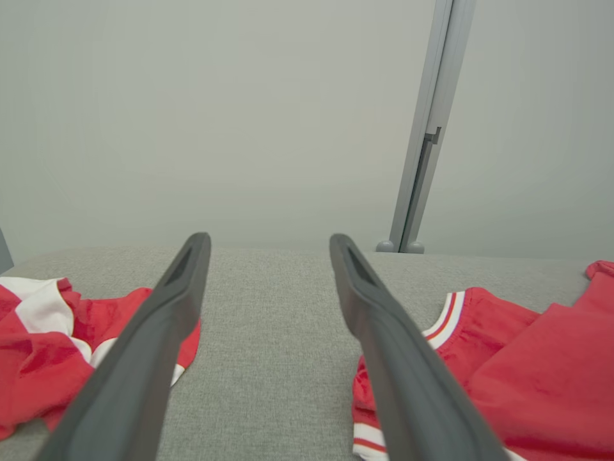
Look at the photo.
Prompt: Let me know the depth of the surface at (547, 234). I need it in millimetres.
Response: 773 mm.

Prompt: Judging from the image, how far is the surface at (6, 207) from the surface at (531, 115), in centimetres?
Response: 116.6 cm.

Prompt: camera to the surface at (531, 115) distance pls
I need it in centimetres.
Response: 65.0 cm.

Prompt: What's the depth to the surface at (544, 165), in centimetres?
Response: 69.8 cm.

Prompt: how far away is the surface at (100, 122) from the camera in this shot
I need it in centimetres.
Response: 59.7 cm.

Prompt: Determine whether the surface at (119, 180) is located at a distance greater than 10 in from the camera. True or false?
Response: True.

